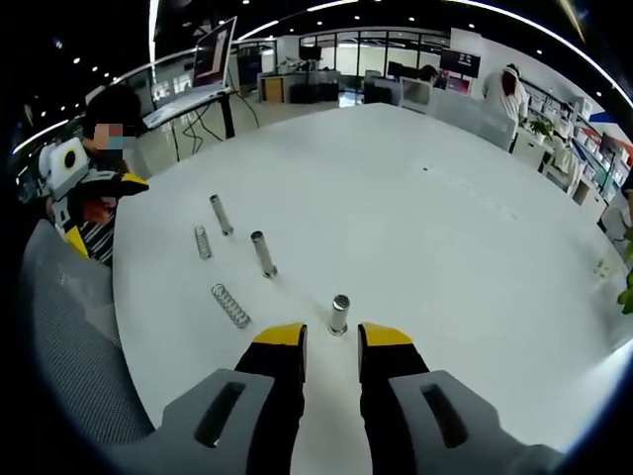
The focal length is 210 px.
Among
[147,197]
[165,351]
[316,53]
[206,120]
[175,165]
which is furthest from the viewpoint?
[316,53]

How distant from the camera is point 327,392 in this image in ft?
0.441

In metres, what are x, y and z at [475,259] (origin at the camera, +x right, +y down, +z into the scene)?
(0.200, 0.034, 0.225)

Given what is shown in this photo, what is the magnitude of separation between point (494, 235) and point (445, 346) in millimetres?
218

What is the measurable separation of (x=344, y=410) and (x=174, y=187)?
480mm

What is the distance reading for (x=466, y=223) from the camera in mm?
276

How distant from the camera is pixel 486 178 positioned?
1.294ft

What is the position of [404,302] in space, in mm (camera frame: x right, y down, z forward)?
(80, 68, 192)

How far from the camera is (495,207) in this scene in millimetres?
311

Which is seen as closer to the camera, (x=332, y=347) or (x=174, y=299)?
(x=332, y=347)

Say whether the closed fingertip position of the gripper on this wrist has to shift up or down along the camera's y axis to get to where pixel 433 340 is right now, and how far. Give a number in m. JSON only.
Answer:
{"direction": "down", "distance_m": 0.039}

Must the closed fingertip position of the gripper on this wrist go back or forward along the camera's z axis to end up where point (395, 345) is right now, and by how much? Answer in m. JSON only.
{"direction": "back", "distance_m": 0.045}

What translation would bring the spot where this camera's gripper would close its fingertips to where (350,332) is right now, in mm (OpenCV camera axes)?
(19, 27, 47)

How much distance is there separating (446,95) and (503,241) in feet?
2.849

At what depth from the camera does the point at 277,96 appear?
13.060 feet

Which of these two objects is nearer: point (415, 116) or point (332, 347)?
point (332, 347)

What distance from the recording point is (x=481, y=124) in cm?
66.1

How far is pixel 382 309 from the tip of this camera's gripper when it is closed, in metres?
0.082

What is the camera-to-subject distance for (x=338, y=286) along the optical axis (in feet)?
0.682

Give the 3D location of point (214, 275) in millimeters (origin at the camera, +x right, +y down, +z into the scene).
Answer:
(-127, 47, 215)

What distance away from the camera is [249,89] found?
161.63 inches

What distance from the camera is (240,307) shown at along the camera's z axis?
18.9 centimetres

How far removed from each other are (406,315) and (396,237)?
0.341 ft

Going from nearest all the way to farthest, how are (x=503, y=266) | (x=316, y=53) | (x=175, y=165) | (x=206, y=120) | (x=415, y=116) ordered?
(x=503, y=266)
(x=175, y=165)
(x=415, y=116)
(x=206, y=120)
(x=316, y=53)

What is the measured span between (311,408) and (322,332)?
0.072m

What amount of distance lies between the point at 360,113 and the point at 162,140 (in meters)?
4.081
